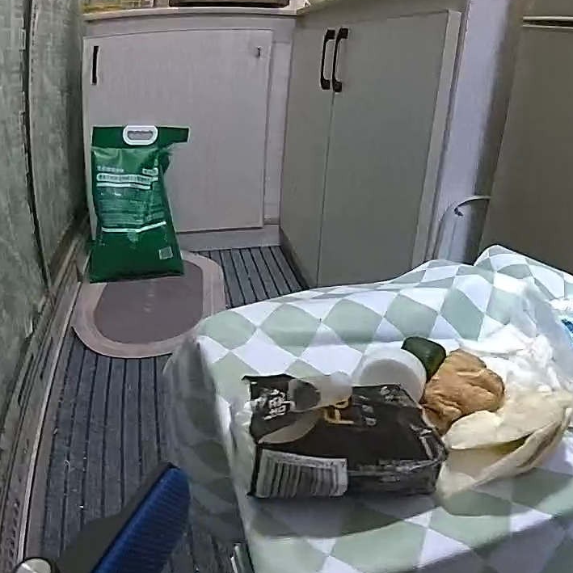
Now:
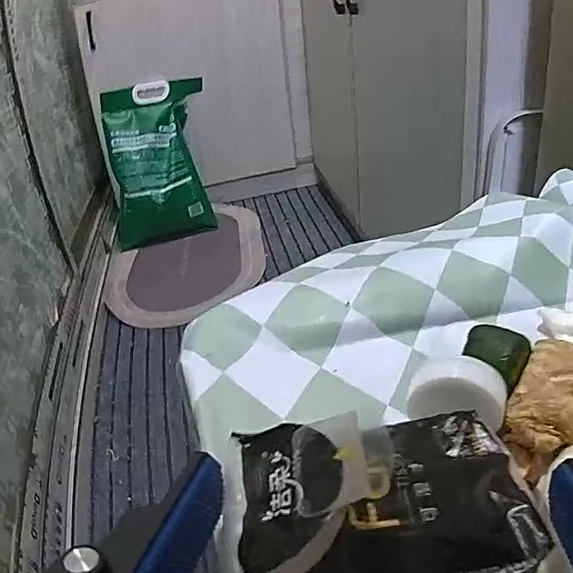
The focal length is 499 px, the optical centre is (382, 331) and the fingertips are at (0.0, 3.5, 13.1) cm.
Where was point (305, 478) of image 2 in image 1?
[296, 396]
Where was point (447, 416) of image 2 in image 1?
[382, 386]
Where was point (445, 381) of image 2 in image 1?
[387, 361]
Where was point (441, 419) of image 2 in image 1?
[379, 387]
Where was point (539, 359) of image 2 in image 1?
[450, 360]
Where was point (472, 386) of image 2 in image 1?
[404, 367]
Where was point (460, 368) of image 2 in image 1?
[397, 355]
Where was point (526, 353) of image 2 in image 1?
[442, 356]
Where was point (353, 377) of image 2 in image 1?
[321, 366]
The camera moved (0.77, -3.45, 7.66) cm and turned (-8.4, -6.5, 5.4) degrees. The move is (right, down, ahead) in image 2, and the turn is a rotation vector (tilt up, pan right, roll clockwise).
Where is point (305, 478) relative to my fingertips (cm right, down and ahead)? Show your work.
In image 1: (296, 396)
Lens distortion: small
Without the rotation = (296, 396) rotated by (8.4, 6.5, -5.4) degrees = (357, 327)
Parallax in y = 327 - 478 = -151 px
Pixels from centre = 327 - 331 = -4 px
Depth = (focal length × move down - pixels from centre × move ahead) / parallax = (499 × (-3.45) - (-4) × 7.66) / (-151) = (-1721.55 - (-30.64)) / (-151) = -1690.91 / (-151) = 11.2 cm
Right of the camera = (x - centre x) × depth / focal length = (305 - 382) × 11.2 / 499 = -1.7 cm
Down from the camera = (y - centre y) × depth / focal length = (478 - 331) × 11.2 / 499 = 3.3 cm
From the fingertips = (right, down, depth) - fingertips = (-1.7, 3.3, 11.2) - (0.0, 3.5, 13.1) = (-1.7, -0.2, -1.9) cm
Would the fingertips close on that exact spot? yes
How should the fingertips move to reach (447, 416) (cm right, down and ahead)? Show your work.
In image 1: (382, 386)
Lens distortion: small
Without the rotation = (382, 386) rotated by (8.4, 6.5, -5.4) degrees = (440, 310)
Parallax in y = 310 - 416 = -106 px
Pixels from centre = 310 - 331 = -21 px
Depth = (focal length × move down - pixels from centre × move ahead) / parallax = (499 × (-3.45) - (-21) × 7.66) / (-106) = (-1721.55 - (-160.86)) / (-106) = -1560.69 / (-106) = 14.7 cm
Right of the camera = (x - centre x) × depth / focal length = (447 - 382) × 14.7 / 499 = 1.9 cm
Down from the camera = (y - centre y) × depth / focal length = (416 - 331) × 14.7 / 499 = 2.5 cm
From the fingertips = (right, down, depth) - fingertips = (1.9, 2.5, 14.7) - (0.0, 3.5, 13.1) = (1.9, -1.0, 1.6) cm
Would the fingertips close on that exact spot? no
